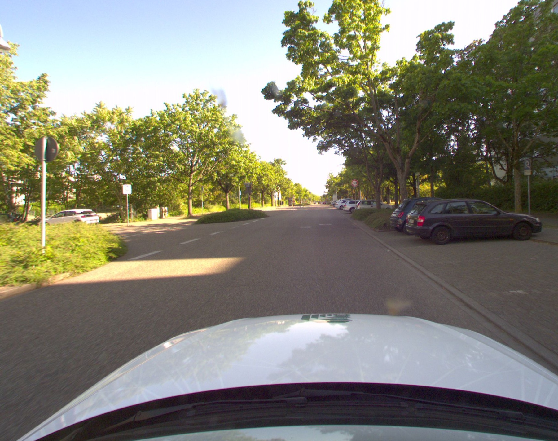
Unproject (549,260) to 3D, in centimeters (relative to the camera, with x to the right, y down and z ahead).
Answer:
(588, 88, 582)

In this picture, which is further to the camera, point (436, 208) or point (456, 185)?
point (456, 185)

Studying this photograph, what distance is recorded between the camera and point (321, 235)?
508 inches

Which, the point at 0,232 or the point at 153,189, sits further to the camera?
the point at 153,189

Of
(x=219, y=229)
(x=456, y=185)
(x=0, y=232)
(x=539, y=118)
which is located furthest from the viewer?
(x=456, y=185)

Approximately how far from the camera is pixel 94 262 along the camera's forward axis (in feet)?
26.7

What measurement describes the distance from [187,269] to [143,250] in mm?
4515

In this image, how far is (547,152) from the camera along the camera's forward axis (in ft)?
70.7

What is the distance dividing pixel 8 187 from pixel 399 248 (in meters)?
34.3

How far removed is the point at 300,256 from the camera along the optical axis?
8.30 m

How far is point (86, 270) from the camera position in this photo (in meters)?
7.86

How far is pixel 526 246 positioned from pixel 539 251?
816 mm

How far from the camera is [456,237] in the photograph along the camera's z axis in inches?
356

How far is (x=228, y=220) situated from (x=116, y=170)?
32.1ft

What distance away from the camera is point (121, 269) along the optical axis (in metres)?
7.87

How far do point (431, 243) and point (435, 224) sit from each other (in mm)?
699

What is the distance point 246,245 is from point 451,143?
1066 inches

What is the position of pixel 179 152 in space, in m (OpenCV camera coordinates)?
(-10.59, -7.42, 34.37)

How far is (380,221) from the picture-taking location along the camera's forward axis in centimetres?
1439

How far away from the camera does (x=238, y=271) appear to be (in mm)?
6794

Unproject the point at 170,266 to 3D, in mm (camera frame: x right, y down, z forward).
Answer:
(-2555, 1074, 7870)

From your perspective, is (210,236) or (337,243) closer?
(337,243)

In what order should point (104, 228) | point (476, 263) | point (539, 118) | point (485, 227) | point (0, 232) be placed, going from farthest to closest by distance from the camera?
point (539, 118) > point (104, 228) > point (485, 227) > point (0, 232) > point (476, 263)
